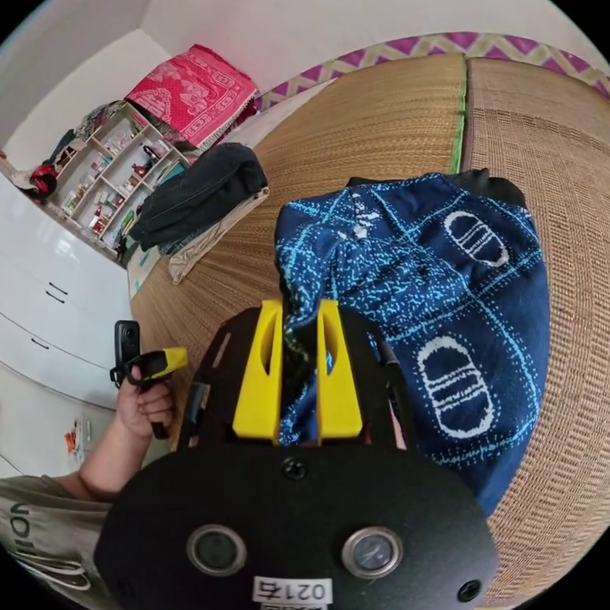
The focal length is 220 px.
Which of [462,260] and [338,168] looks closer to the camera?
[462,260]

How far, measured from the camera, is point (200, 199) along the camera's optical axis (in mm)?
607

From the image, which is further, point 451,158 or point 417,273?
point 451,158

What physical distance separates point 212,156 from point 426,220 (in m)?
0.722

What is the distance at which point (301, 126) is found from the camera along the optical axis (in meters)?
0.964

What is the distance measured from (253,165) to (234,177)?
7.0 cm

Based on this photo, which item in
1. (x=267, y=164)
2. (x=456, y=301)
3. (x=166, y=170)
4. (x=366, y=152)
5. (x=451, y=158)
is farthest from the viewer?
(x=166, y=170)

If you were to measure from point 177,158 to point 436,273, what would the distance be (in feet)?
9.955

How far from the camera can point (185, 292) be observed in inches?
27.70

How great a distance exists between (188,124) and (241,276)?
8.085 feet

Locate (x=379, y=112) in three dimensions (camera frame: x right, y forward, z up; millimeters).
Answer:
(300, 640, 762)

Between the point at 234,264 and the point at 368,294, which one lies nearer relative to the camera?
the point at 368,294

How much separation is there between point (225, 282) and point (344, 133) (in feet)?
2.303

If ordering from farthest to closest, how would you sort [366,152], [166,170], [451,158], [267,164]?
[166,170]
[267,164]
[366,152]
[451,158]

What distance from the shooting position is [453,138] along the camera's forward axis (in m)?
0.406

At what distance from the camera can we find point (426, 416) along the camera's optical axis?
206 mm

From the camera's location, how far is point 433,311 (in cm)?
24.9

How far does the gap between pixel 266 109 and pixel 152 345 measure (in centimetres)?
284.4

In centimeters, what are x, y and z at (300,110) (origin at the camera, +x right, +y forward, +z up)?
(-3.0, 118.4, 136.9)

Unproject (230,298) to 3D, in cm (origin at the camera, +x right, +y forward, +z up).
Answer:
(-19.2, 54.8, 1.6)

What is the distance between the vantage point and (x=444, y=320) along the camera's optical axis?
0.784 ft

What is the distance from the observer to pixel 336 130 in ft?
2.359

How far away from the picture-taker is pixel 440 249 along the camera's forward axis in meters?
0.285
